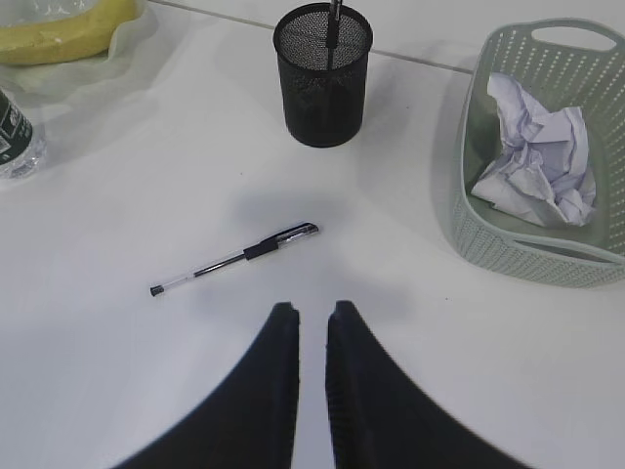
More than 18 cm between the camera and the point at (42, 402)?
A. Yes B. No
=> A
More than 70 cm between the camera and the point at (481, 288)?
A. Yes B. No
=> B
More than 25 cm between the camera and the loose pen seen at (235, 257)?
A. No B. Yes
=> B
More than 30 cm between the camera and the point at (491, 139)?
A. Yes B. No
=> A
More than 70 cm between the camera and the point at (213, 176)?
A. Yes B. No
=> B
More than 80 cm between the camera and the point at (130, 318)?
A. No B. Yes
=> A
